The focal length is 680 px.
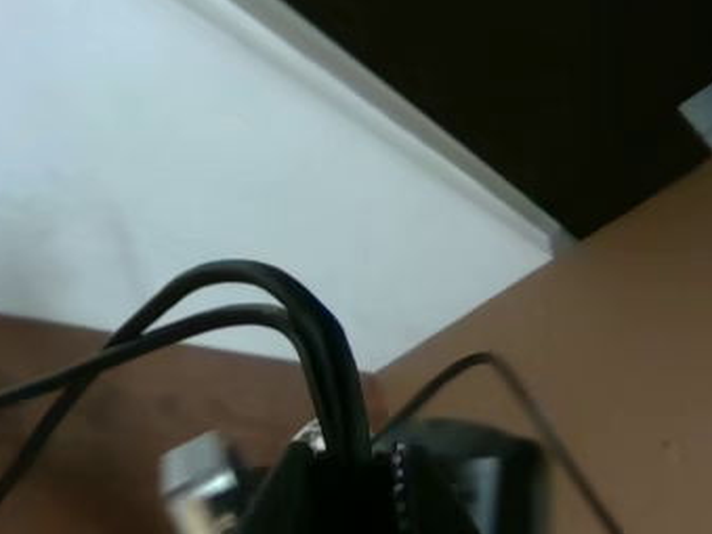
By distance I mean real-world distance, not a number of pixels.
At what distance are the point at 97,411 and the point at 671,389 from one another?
2.242ft

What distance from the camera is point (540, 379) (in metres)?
0.973

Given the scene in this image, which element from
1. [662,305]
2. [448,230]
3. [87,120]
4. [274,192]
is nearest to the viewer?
[87,120]

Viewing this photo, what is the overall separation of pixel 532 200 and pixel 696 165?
22.2cm

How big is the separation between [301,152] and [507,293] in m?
0.536

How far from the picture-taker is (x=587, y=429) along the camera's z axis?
92.7cm

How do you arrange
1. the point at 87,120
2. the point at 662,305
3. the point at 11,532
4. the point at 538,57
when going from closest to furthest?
the point at 87,120, the point at 11,532, the point at 662,305, the point at 538,57

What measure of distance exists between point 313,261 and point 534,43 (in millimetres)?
534

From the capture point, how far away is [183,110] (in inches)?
19.38

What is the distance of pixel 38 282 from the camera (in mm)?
607

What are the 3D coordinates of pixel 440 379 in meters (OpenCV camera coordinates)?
(0.131, 0.174, 1.069)

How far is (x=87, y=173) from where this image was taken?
1.680 ft

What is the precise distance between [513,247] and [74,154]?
59.1cm

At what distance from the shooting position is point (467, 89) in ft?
3.550

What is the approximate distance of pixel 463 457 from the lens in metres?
0.280

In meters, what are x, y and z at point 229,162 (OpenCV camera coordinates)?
(-0.104, -0.086, 0.562)

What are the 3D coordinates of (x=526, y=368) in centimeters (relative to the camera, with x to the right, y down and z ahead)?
(24.5, 14.6, 98.9)

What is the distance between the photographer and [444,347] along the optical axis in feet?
3.515

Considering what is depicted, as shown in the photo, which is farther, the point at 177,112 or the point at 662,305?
the point at 662,305

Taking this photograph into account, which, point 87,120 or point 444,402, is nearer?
point 87,120

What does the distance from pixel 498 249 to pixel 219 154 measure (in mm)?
466

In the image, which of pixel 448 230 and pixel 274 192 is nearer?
pixel 274 192

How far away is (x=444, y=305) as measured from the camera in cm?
100.0
